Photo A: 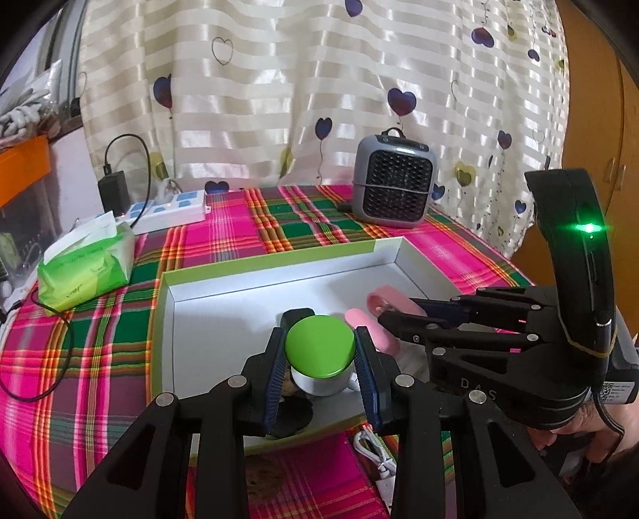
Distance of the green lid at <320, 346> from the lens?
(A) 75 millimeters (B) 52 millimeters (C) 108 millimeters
C

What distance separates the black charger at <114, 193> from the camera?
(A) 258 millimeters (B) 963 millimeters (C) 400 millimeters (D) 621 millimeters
A

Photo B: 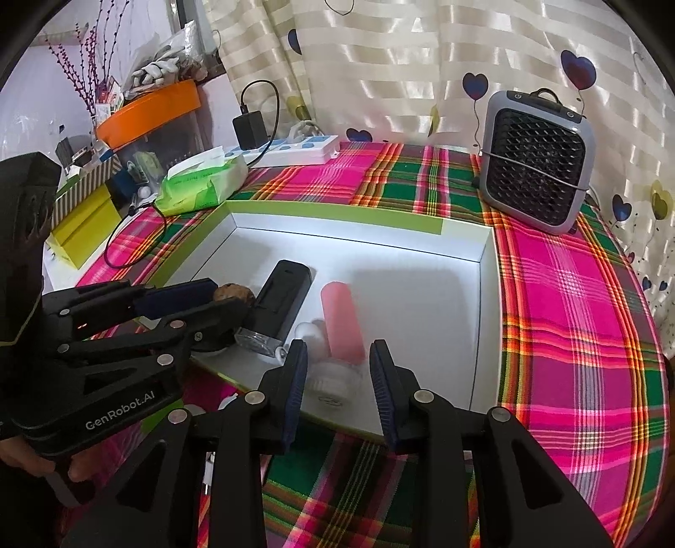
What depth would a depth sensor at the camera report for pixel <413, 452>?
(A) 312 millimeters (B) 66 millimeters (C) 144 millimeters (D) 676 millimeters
B

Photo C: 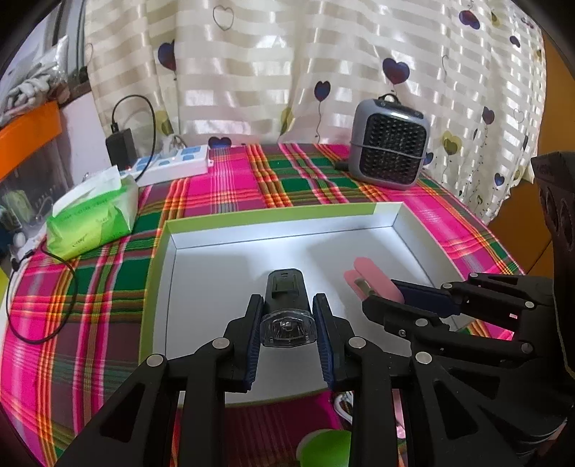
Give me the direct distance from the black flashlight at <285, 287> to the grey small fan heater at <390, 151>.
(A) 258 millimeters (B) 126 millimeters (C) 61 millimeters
A

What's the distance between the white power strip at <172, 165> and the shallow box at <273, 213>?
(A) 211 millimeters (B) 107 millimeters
A

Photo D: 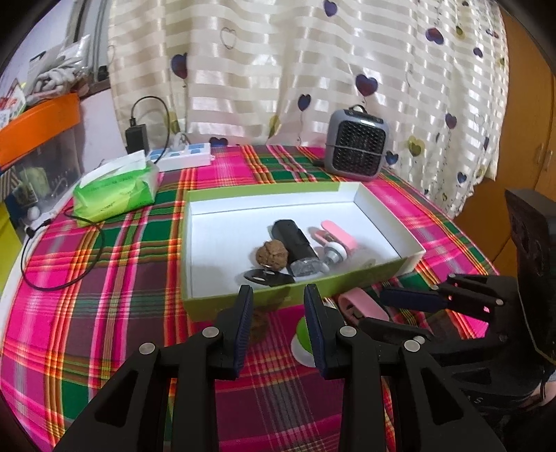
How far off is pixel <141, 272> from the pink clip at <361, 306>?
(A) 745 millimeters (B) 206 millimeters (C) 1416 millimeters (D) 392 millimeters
B

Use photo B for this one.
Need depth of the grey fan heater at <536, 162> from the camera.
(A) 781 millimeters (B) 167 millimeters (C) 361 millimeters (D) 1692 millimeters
B

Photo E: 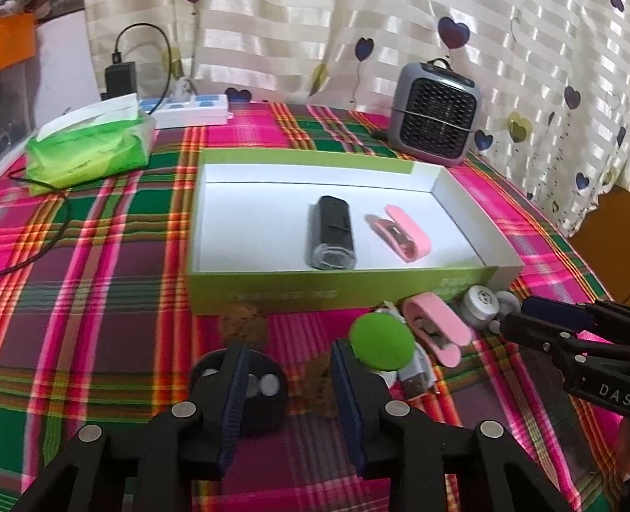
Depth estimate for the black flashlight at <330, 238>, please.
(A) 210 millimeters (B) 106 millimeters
A

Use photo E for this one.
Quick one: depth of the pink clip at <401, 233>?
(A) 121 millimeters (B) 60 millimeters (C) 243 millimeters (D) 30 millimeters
C

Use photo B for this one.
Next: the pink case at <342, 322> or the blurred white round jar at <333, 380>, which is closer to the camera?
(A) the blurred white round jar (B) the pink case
A

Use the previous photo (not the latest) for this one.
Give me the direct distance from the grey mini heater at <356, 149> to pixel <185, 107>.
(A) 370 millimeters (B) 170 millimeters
A

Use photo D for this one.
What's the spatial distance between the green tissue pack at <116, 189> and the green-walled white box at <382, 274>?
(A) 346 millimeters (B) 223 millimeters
A

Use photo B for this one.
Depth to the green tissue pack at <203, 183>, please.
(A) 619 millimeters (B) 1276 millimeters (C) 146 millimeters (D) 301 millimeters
D

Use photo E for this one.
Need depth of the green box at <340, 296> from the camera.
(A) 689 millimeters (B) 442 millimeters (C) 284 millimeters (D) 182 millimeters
D

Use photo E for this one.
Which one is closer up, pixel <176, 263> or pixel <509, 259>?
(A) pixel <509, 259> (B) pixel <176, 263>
B

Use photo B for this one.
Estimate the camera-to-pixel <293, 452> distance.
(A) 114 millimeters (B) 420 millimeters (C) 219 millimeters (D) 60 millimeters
A

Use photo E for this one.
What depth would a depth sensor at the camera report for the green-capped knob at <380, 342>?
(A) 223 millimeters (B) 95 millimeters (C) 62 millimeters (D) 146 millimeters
D

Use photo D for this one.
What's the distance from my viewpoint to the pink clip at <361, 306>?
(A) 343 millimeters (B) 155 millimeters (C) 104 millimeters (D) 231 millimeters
B

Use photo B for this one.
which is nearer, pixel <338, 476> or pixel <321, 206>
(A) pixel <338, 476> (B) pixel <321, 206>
A

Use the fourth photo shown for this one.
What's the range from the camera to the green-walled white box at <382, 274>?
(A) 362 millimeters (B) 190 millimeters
B

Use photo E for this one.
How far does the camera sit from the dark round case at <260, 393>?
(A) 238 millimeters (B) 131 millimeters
B

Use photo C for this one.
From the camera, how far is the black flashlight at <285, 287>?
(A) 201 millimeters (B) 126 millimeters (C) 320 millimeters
B

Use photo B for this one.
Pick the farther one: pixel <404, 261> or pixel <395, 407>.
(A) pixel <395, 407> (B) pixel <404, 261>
B

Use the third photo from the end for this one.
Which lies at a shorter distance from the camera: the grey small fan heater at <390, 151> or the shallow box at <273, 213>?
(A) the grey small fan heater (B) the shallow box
B

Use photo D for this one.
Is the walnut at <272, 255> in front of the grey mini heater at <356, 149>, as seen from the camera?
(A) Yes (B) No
A

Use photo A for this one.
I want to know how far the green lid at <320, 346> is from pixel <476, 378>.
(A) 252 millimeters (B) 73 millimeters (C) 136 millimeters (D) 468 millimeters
B

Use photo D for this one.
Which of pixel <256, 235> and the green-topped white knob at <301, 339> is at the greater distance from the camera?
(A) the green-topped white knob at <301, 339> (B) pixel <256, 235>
B

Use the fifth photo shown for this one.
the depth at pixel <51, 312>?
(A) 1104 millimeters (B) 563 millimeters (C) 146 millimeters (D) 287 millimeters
C

